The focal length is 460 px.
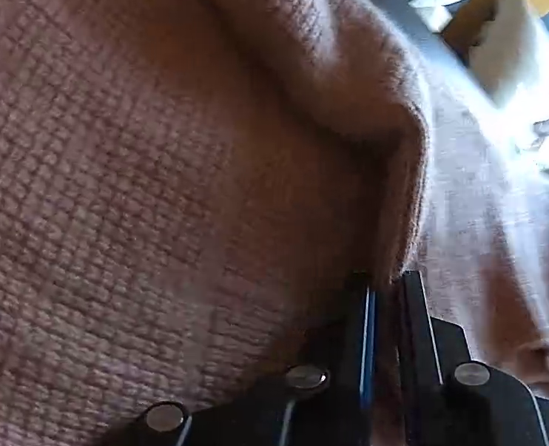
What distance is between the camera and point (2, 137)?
0.077 m

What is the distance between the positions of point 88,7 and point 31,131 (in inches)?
1.36

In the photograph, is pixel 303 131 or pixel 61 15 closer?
pixel 61 15

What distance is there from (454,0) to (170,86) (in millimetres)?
732

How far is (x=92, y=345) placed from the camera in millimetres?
82

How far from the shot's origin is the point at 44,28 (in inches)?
3.38

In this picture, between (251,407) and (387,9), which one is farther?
(387,9)

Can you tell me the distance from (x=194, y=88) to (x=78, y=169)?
0.126 feet

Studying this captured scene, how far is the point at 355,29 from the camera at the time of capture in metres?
0.122

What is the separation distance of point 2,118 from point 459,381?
10.0 centimetres

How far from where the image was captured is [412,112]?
124 mm

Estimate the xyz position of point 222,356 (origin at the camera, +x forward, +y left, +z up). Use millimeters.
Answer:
(101, 13, -30)

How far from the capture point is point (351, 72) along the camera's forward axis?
12.3cm

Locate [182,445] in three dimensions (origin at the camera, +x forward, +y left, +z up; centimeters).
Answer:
(7.1, 1.7, -3.8)

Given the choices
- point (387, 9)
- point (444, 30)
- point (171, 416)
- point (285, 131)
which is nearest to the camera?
point (171, 416)

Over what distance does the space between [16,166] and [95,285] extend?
2.7 cm

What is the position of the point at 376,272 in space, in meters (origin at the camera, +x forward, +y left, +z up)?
(0.127, -0.029, -0.014)

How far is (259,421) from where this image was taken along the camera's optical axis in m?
0.073

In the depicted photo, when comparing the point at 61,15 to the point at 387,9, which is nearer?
the point at 61,15

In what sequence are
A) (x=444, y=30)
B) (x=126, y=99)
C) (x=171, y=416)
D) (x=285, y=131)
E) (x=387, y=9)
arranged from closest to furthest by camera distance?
(x=171, y=416)
(x=126, y=99)
(x=285, y=131)
(x=387, y=9)
(x=444, y=30)

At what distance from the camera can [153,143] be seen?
10.1 cm

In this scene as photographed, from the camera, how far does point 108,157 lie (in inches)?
3.66

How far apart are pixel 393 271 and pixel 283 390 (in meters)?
0.056
